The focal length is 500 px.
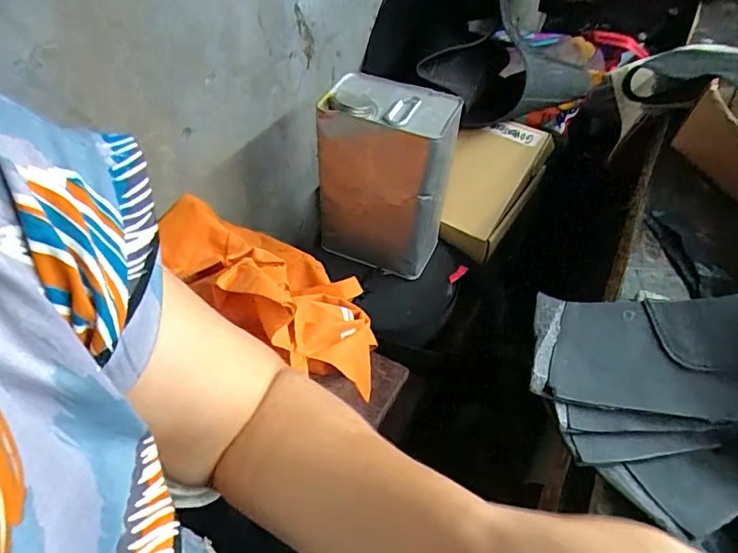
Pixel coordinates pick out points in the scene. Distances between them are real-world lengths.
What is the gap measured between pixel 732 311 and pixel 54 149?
38.5 cm

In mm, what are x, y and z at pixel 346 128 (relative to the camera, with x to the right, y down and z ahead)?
(-25, -170, 577)

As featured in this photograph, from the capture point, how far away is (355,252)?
0.70 m

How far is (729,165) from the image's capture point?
0.50 meters

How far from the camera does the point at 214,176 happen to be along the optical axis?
0.64 meters

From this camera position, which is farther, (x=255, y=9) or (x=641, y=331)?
(x=255, y=9)

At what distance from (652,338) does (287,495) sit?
0.25 metres

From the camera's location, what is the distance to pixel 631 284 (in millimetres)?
446

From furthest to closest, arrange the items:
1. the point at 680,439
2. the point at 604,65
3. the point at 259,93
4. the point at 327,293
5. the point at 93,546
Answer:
the point at 604,65, the point at 259,93, the point at 327,293, the point at 680,439, the point at 93,546

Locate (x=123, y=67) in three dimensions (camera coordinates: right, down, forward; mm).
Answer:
(-242, -206, 494)

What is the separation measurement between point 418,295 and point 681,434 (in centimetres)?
40.7

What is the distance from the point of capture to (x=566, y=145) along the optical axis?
1008 millimetres

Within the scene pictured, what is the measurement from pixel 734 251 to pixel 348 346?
1.250ft

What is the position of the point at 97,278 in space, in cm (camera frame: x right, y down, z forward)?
(-10.3, 0.1, 19.0)

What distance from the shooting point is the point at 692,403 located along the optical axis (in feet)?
1.00

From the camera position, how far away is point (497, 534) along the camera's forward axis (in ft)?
0.52

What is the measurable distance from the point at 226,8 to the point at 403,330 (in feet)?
1.37

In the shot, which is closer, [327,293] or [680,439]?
[680,439]

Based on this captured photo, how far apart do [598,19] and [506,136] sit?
1.787 feet

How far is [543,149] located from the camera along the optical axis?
0.75 m

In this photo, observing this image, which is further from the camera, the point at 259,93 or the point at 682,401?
the point at 259,93

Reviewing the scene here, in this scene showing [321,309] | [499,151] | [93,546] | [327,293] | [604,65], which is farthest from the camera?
[604,65]

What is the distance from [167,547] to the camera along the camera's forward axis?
0.23m
